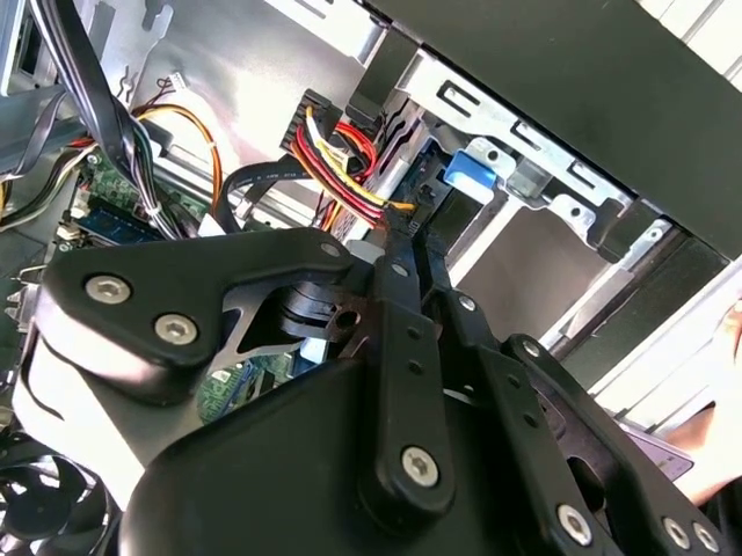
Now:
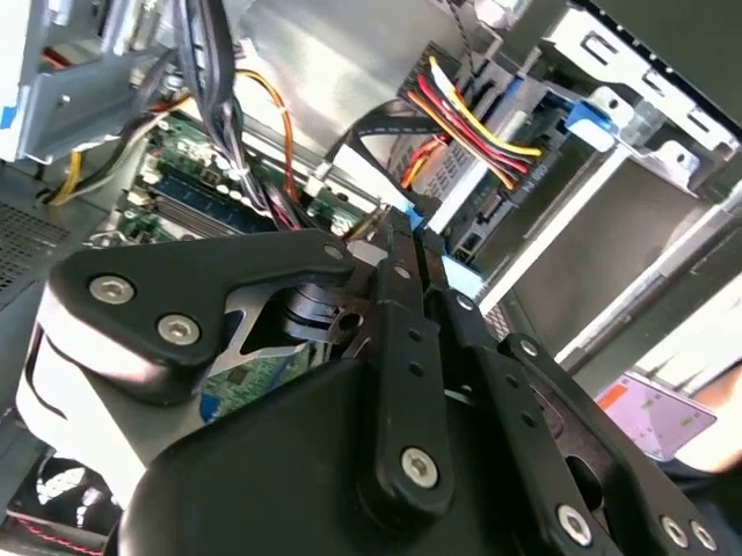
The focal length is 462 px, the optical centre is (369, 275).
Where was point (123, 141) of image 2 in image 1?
[54, 174]
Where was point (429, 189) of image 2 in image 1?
[338, 233]
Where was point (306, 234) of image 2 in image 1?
on the gripper
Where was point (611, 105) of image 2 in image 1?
[491, 157]
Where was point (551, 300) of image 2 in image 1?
hidden
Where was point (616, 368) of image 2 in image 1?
hidden
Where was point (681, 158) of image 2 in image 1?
[575, 212]
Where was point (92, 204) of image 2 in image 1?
[27, 236]
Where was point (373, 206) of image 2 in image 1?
hidden
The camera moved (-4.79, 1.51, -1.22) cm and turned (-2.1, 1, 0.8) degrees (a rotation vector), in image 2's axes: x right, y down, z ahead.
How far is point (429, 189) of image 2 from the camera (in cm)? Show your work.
Same point in image 1: (338, 233)
Lens distortion: small
Corrected for the turn = (338, 233) rotated by (2.1, -1, -0.8) degrees = (329, 216)
Disparity in x = 329 - 429 = -100 px
Pixels from centre = 329 - 369 = -40 px
Depth = (focal length * move right - pixels from centre * move ahead) / disparity = (462 * (-4.79) - (-40) * (-1.22)) / (-100) = (-2212.98 - 48.8) / (-100) = -2261.78 / (-100) = 22.6 cm
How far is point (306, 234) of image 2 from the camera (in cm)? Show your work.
Same point in image 1: it moves with the camera, so can't triangulate
Estimated depth ~ 11.4 cm
